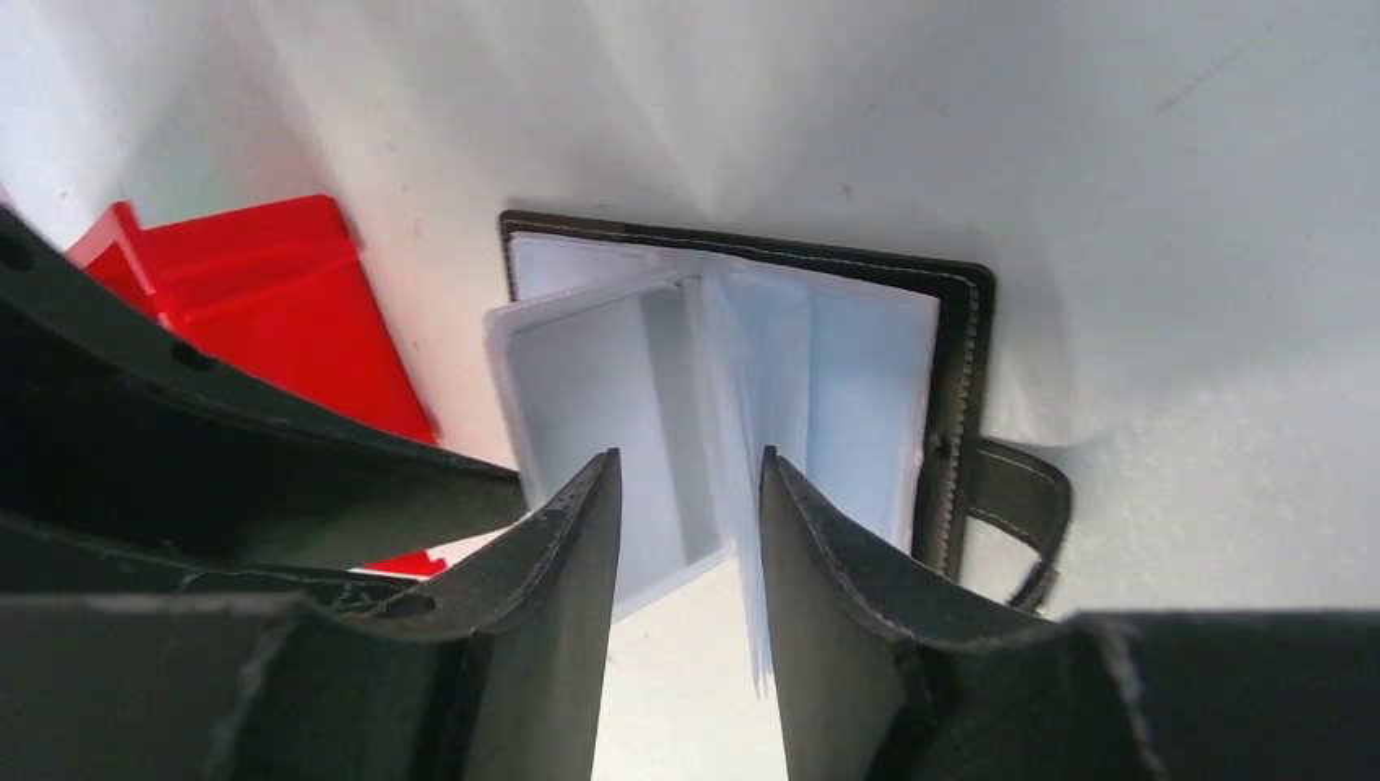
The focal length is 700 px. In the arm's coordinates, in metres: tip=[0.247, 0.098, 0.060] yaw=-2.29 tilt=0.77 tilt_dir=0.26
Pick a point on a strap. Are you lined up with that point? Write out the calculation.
Strap: at (1022, 492)
Where the gripper would land if lowered vertically: (804, 387)
Gap right in the picture ≈ 0.057 m
Gap up in the picture ≈ -0.009 m
Picture right, in the arm's axes = (cos(yaw), sin(yaw)) = (cos(-2.29), sin(-2.29)) = (-0.659, -0.752)
Picture up, in the arm's axes = (-sin(yaw), cos(yaw)) = (0.752, -0.659)
Move = gap right × picture right + gap up × picture up = 0.057 × (-0.659, -0.752) + (-0.009) × (0.752, -0.659) = (-0.044, -0.037) m
Goal = tip + move = (0.247, 0.098) + (-0.044, -0.037) = (0.203, 0.061) m
Distance to move = √((-0.044)² + (-0.037)²) = 0.057 m
Lined up (within 0.02 m)? 0.057 ≥ 0.02, so no
